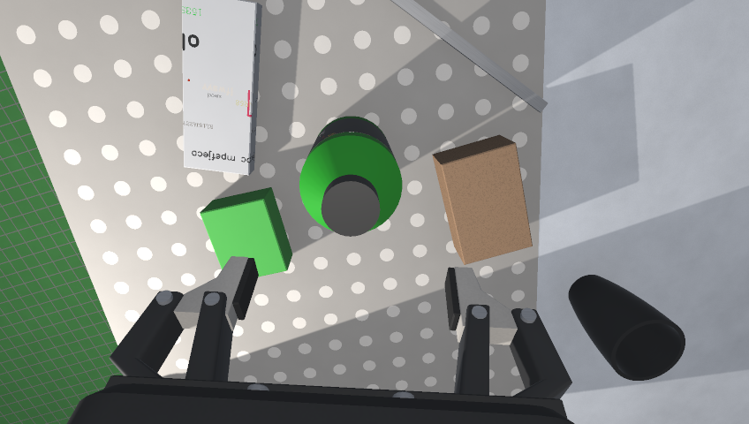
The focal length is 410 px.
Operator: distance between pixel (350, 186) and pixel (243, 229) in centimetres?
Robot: ~14.5 cm
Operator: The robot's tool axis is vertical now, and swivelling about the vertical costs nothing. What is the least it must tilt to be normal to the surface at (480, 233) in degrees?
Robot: ~0°
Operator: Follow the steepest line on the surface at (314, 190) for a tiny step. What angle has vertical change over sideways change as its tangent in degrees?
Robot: ~56°
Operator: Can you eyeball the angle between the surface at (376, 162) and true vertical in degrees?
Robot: ~35°
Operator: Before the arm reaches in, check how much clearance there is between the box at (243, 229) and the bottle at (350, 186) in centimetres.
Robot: ~4.1 cm
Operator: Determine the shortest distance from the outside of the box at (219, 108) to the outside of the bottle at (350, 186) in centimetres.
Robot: ~4.6 cm
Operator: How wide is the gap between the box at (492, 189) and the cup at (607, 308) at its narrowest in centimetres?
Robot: ~7.7 cm
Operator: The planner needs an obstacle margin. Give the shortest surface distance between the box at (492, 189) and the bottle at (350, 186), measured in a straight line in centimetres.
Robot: ~3.5 cm
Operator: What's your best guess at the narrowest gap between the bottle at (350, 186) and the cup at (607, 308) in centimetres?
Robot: ~20.0 cm
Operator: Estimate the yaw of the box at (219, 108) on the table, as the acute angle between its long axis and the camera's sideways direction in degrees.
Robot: ~82°
